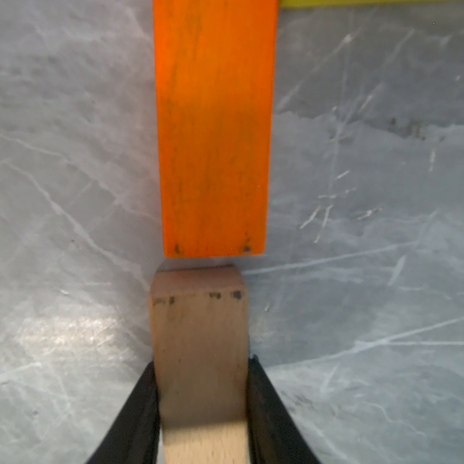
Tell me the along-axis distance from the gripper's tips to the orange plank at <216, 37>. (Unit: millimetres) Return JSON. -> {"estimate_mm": 10}
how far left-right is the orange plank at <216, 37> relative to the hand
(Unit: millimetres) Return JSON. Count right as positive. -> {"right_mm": 2}
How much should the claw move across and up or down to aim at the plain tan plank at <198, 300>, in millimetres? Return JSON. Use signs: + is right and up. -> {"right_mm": -2, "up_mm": 37}
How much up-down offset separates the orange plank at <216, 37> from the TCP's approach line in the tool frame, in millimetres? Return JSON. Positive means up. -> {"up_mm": 98}
